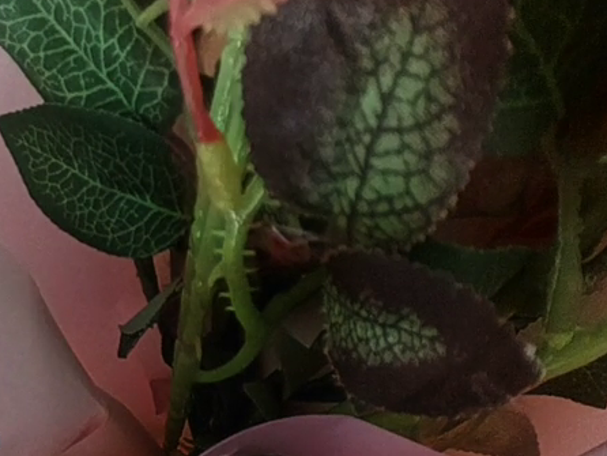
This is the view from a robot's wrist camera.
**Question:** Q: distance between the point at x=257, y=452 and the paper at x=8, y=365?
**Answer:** It's about 0.047 m.

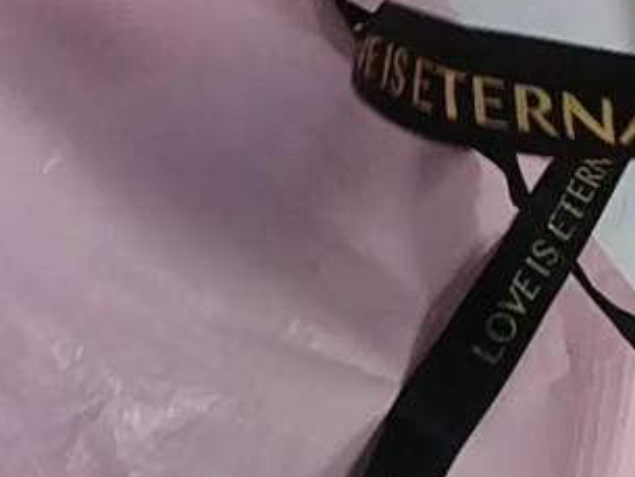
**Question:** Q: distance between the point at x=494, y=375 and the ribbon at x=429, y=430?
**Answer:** It's about 0.027 m.

